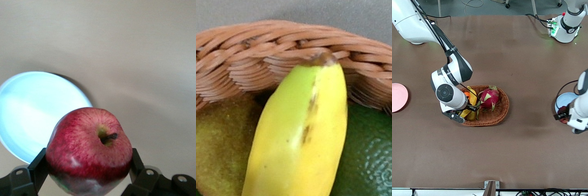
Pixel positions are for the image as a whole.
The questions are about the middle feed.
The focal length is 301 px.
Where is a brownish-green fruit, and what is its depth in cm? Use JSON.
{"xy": [219, 146], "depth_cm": 15.2}
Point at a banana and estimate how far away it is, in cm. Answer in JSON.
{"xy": [292, 173], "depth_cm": 12.0}
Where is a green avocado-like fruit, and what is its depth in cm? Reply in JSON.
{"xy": [385, 181], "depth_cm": 13.7}
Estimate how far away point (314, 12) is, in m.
0.185
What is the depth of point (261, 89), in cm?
15.8
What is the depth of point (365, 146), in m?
0.139
